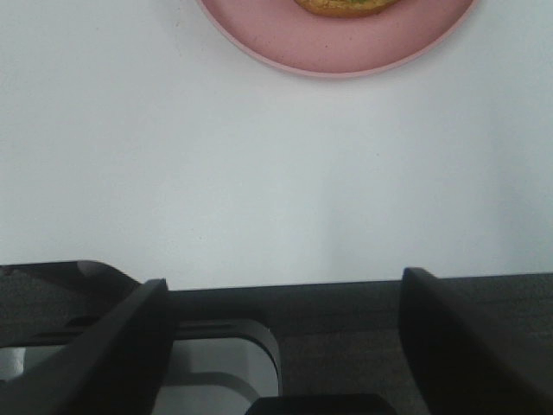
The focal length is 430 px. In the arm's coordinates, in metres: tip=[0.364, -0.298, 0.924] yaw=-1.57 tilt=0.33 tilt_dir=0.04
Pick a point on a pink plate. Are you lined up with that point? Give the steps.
Pink plate: pixel (295, 41)
Spot straight below the gripper: (274, 227)
Error right in the picture ≈ 0.013 m
Error up in the picture ≈ 0.128 m
Picture right, in the arm's axes = (cos(yaw), sin(yaw)) = (cos(-1.57), sin(-1.57)) = (0.001, -1.000)
Picture up, in the arm's axes = (-sin(yaw), cos(yaw)) = (1.000, 0.001)
Move = error right × picture right + error up × picture up = 0.013 × (0.001, -1.000) + 0.128 × (1.000, 0.001) = (0.128, -0.013) m
Goal = tip + move = (0.364, -0.298) + (0.128, -0.013) = (0.492, -0.311) m
Length of the move = √(0.128² + (-0.013)²) = 0.129 m
Lined up (within 0.02 m)? 0.129 ≥ 0.02, so no
